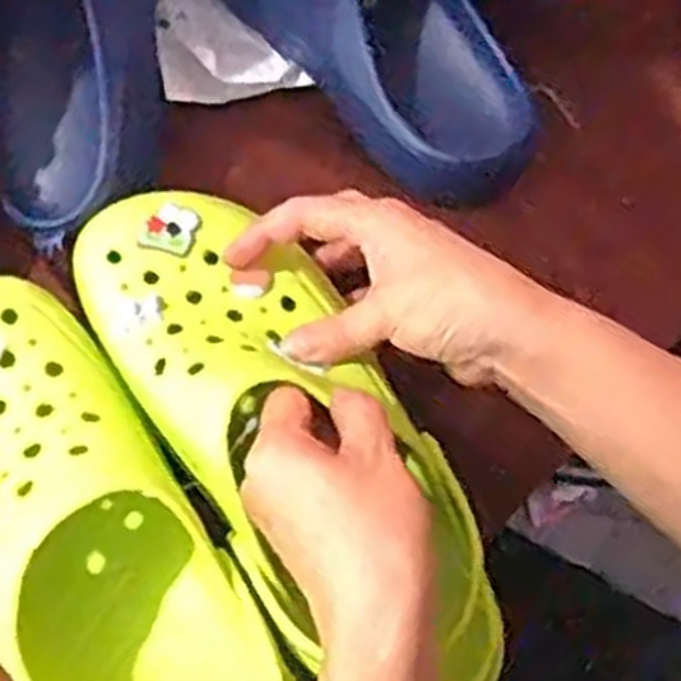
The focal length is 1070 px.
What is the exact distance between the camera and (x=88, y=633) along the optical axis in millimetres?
484

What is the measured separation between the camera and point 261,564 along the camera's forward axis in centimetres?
46.4

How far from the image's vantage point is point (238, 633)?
1.514ft

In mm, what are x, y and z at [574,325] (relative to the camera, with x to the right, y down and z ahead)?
(103, -7, 471)

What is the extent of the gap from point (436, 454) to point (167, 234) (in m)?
0.17

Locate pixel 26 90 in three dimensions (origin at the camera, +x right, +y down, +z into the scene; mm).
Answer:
(-174, -138, 594)

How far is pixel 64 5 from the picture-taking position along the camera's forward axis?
58.8 centimetres

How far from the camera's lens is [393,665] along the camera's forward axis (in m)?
0.39

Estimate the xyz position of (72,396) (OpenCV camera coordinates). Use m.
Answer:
(-0.122, 0.025, 0.488)

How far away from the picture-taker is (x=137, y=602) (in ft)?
1.67

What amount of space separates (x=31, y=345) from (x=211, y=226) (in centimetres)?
10.4

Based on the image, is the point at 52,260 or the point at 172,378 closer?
the point at 172,378

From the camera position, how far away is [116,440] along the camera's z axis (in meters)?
0.47

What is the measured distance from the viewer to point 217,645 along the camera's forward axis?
0.47m

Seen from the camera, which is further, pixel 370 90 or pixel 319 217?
pixel 370 90

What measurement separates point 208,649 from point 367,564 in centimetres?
10.5

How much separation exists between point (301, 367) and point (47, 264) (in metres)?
0.17

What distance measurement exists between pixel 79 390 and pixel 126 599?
10.2 centimetres

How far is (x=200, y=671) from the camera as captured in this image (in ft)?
1.53

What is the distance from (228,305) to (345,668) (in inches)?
7.61
